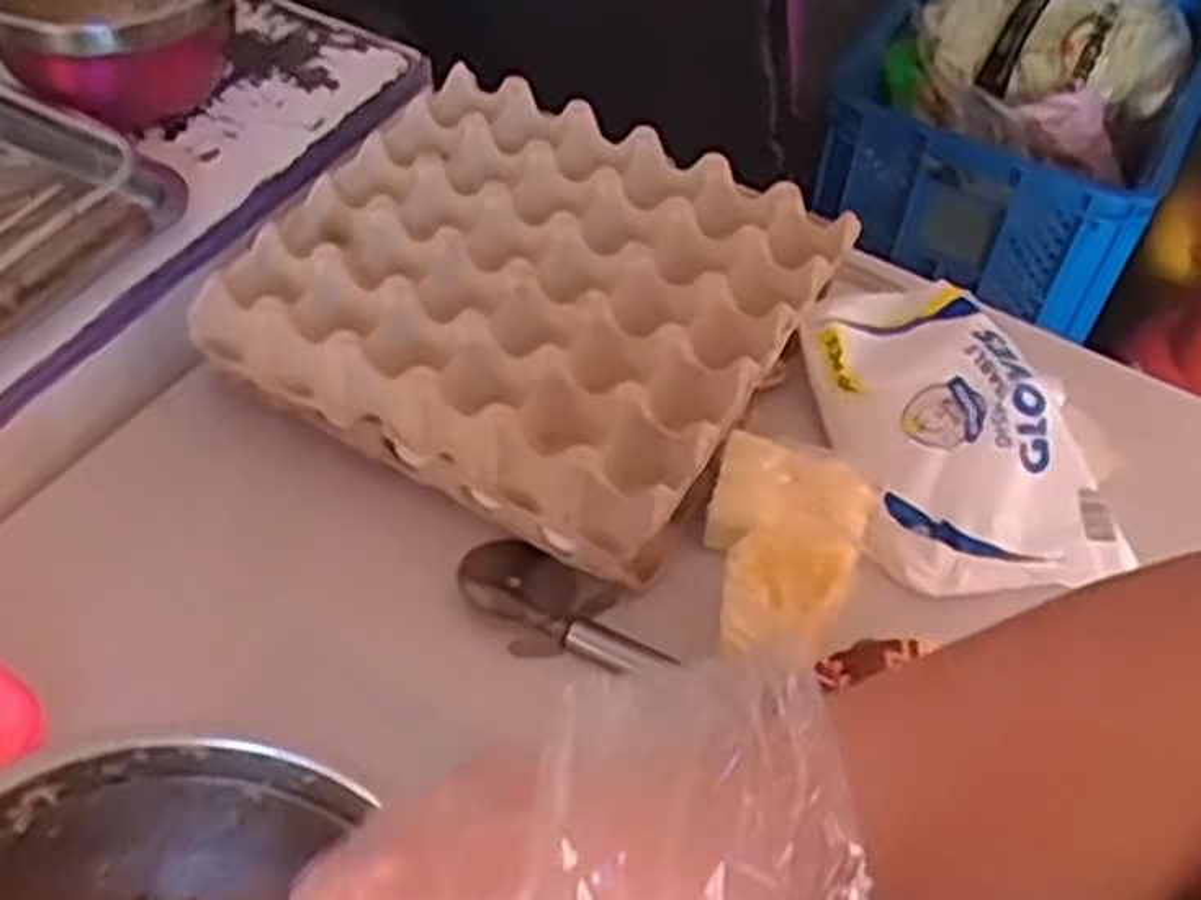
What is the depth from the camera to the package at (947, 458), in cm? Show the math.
Edges: (911, 289), (1012, 589)
Physical size across the view ≈ 18.5 cm
Size in pixels = √((1012 - 911)² + (589 - 289)²) = 317 px
Focal length ≈ 1210 px
Distance = focal length × physical size / size in pixels = 1210 × 18.5 / 317 = 70.6 cm
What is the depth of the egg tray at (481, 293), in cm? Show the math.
Edges: (260, 228), (707, 467)
Physical size across the view ≈ 29.8 cm
Size in pixels = √((707 - 260)² + (467 - 228)²) = 507 px
Distance = focal length × physical size / size in pixels = 1210 × 29.8 / 507 = 71.1 cm
